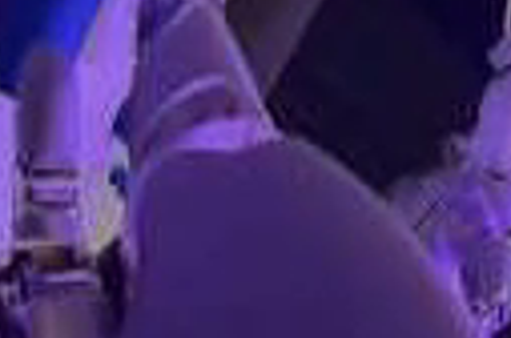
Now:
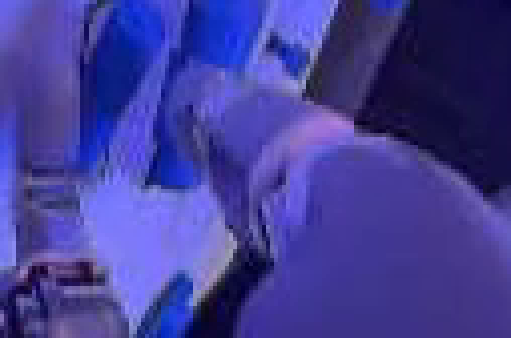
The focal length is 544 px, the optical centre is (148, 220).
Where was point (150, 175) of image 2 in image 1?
[2, 62]
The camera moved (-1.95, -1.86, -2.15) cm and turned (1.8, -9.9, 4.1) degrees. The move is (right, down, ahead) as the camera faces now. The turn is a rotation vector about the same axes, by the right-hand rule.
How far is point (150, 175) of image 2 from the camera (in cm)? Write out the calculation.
Match in image 1: (2, 62)
Lens distortion: too large to triangulate
Depth by eye ≈ 18.8 cm
